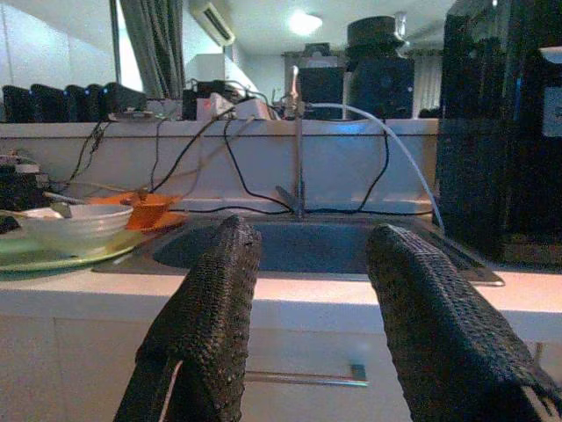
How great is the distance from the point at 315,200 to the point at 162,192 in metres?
0.40

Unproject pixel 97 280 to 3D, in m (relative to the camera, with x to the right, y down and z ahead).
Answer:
(-0.234, 0.087, 0.446)

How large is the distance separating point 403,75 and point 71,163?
897 mm

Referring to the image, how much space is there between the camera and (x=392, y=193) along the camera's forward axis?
0.87 m

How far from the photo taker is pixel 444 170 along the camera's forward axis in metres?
0.70

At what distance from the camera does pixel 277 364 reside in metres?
0.40

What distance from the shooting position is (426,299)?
69mm

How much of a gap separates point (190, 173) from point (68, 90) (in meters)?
0.43

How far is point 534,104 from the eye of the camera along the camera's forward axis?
0.48 m

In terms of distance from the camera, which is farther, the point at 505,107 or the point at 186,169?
the point at 186,169

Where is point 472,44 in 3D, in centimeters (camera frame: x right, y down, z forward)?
(31.6, -28.0, 58.5)

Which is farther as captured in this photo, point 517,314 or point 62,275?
point 62,275

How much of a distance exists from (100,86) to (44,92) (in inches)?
6.43

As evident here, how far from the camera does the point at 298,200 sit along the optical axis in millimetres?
862

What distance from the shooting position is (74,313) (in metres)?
0.42

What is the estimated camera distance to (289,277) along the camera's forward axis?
18.13 inches

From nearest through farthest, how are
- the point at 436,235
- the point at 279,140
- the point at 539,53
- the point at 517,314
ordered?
the point at 517,314, the point at 539,53, the point at 436,235, the point at 279,140

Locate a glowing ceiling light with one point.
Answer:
(305,21)
